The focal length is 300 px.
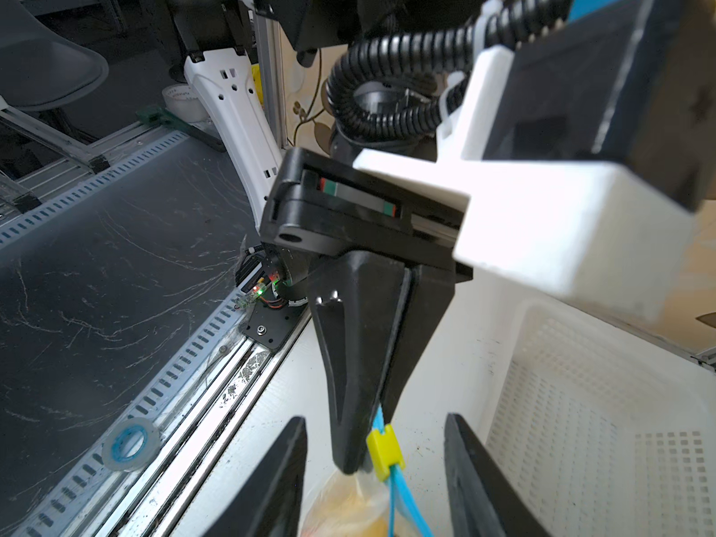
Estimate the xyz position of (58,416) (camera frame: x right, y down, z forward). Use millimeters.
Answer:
(-354, 164, 384)

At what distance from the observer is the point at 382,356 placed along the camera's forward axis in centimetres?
11.3

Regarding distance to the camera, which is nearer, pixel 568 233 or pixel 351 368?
pixel 568 233

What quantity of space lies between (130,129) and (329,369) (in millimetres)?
821

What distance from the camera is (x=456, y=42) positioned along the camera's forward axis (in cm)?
7.8

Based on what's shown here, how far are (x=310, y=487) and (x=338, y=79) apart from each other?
0.408 metres

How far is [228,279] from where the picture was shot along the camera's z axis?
1.686ft

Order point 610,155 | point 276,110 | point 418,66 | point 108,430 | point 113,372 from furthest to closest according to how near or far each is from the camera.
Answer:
point 276,110
point 113,372
point 108,430
point 418,66
point 610,155

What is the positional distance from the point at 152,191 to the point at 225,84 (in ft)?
1.269

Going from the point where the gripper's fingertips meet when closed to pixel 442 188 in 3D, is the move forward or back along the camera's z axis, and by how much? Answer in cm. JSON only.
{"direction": "back", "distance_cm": 2.3}

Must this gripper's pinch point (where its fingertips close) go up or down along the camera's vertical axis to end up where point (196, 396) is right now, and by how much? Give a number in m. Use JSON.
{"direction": "down", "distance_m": 0.108}

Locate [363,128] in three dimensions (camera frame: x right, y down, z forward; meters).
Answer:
(0.003, -0.053, 0.121)

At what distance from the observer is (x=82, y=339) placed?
1.431ft

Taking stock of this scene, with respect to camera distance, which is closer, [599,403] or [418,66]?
[418,66]

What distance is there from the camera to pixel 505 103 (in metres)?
0.061

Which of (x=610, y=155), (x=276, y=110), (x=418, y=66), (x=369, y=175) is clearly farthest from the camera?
(x=276, y=110)

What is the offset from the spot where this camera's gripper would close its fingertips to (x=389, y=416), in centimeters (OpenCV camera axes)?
(0.8, 0.6, 2.3)

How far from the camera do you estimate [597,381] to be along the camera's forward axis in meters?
0.437

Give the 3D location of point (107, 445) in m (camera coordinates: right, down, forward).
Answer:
(-0.281, 0.186, 0.361)

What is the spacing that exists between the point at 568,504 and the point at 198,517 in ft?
1.465

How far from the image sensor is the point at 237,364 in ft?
1.447

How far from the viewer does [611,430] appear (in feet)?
1.428

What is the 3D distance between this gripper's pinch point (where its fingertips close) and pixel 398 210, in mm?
73

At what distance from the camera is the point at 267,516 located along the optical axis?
6.6 centimetres

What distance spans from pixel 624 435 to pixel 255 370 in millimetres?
548

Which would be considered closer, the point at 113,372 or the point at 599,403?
the point at 113,372

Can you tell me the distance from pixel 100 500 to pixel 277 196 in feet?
1.402
